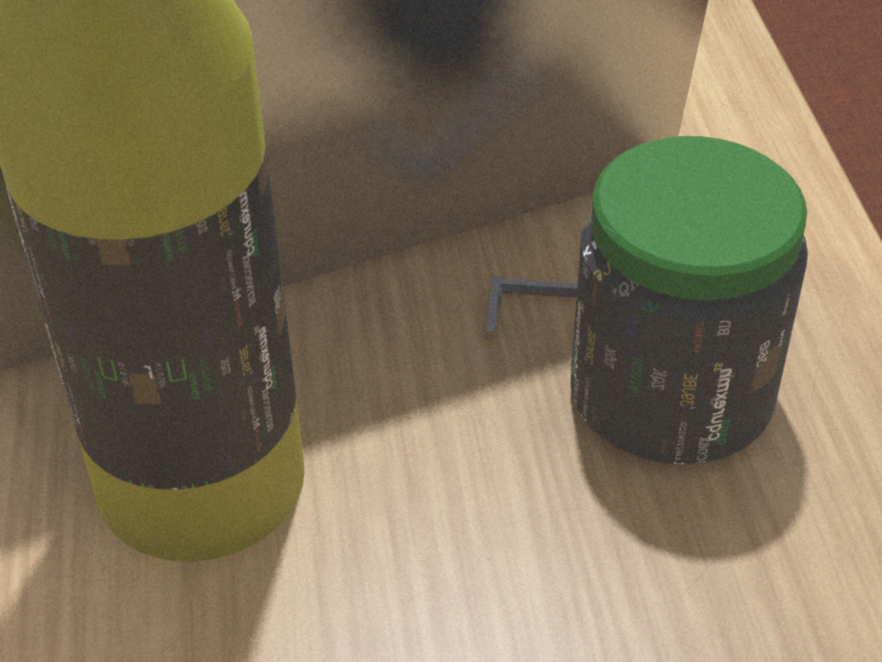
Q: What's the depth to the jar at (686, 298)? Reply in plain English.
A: The jar at (686, 298) sits about 48.2 cm away.
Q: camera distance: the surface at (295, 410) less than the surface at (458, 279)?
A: Yep.
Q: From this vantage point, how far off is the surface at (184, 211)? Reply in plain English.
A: The depth is 40.9 cm.
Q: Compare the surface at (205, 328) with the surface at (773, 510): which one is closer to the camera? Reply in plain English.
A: Pretty sure it's the surface at (205, 328).
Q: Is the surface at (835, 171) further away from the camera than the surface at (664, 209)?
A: Yep.
